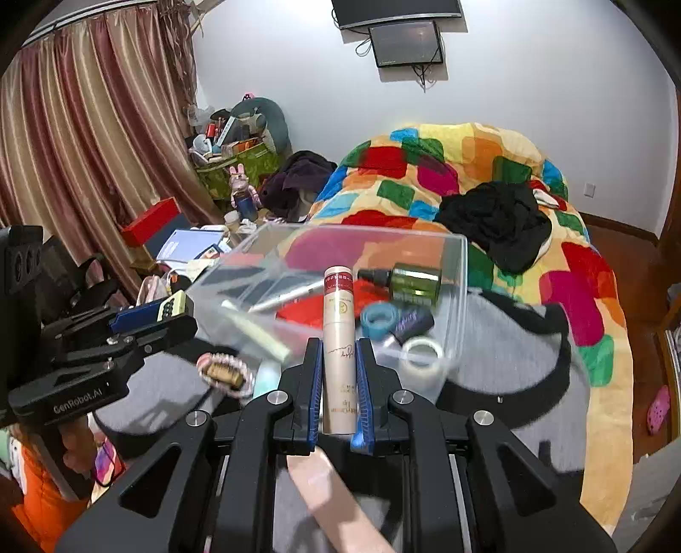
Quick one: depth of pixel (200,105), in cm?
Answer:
I'd estimate 164.2 cm.
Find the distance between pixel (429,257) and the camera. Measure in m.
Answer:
Estimated at 0.277 m.
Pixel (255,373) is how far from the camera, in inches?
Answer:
Close to 9.6 in.
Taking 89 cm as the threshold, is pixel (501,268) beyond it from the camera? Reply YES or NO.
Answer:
NO
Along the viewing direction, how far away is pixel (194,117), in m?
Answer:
I'd estimate 1.581 m.
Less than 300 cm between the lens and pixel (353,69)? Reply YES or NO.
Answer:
YES
